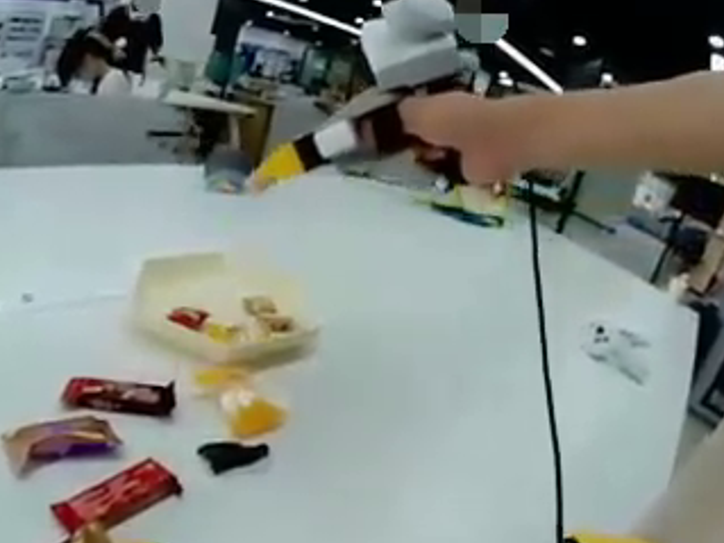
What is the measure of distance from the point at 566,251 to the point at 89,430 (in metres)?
1.61

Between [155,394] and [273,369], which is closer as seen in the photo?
[155,394]

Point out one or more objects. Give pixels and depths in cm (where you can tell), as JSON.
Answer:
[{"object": "black cable", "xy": [541, 323]}, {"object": "pale yellow container", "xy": [216, 287], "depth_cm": 57.1}]

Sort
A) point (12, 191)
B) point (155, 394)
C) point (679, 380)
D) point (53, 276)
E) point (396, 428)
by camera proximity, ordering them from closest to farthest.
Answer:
1. point (155, 394)
2. point (396, 428)
3. point (53, 276)
4. point (12, 191)
5. point (679, 380)

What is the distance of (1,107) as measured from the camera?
0.83 meters

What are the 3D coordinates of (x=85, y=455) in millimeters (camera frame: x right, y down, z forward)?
(-196, 125, 281)

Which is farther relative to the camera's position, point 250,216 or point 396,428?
point 250,216

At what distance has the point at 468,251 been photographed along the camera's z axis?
112.3 cm

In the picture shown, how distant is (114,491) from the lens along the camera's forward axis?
9.89 inches

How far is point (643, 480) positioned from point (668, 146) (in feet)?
1.23

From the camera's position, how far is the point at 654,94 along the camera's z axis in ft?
0.89

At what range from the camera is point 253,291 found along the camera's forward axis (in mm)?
588

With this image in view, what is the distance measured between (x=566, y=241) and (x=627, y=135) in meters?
1.60

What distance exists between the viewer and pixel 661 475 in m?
0.46

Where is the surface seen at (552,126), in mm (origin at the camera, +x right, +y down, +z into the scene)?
(130, -102, 303)

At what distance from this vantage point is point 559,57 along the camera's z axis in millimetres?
5034

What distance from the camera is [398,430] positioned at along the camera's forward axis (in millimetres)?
419

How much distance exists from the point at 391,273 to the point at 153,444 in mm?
548
